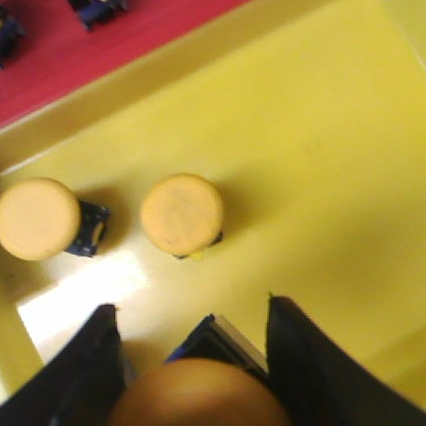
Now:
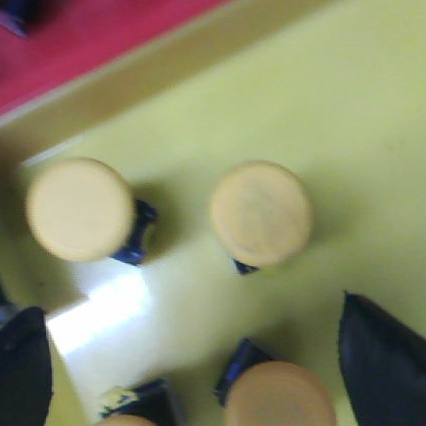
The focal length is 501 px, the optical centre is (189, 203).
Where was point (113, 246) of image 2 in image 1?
[62, 246]
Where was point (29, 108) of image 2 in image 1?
out of view
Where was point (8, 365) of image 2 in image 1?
on the gripper
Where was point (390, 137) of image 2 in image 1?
[307, 139]
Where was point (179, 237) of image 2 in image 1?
[132, 233]
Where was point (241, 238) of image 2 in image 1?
[167, 236]
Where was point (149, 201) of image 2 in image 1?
[101, 203]
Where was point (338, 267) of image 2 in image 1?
[266, 251]
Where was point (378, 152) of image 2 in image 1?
[297, 152]
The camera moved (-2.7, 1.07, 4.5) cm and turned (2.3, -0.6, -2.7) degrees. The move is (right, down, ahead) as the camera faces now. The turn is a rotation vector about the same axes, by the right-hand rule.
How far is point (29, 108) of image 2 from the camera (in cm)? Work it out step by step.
Match in image 1: out of view, so can't triangulate
Depth by eye ≈ 23.8 cm
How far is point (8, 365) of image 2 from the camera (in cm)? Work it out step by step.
Match in image 1: it moves with the camera, so can't triangulate
Depth by eye ≈ 9.1 cm
